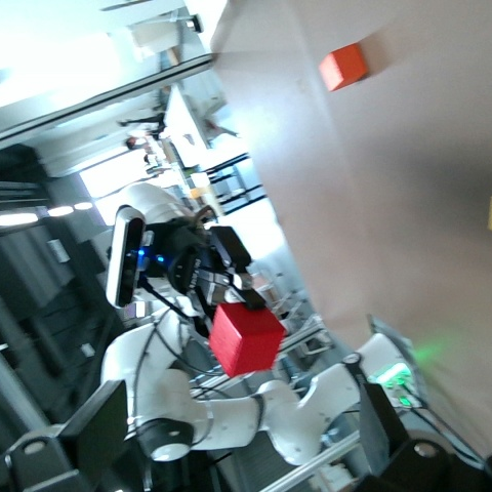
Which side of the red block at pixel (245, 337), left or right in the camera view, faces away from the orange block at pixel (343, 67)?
Left
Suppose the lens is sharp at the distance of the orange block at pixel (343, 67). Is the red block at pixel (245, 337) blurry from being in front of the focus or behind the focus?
In front of the focus
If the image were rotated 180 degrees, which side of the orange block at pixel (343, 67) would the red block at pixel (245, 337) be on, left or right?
Right
